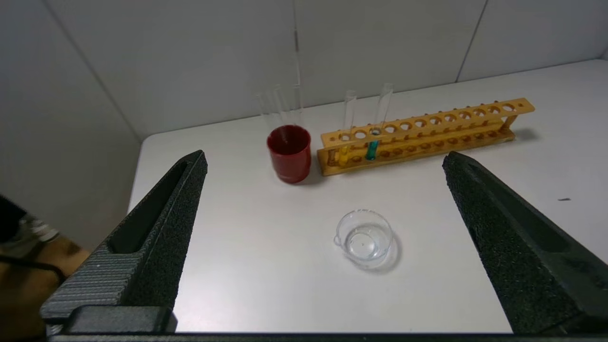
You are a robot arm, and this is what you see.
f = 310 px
In camera coordinates, point (79,313) has a depth of 0.061 m.
The range from the camera to point (168,161) is 0.665 m.
Point (314,289) sits 0.474 m from the camera.
Point (94,174) has a depth from the camera of 0.837 m.
Point (491,205) has a depth from the camera of 0.092 m.
